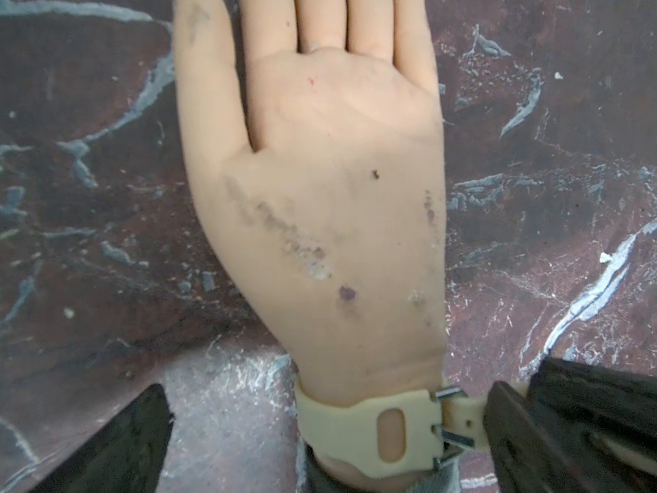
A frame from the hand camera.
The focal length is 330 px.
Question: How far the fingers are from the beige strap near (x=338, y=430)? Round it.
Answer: Around 1 cm

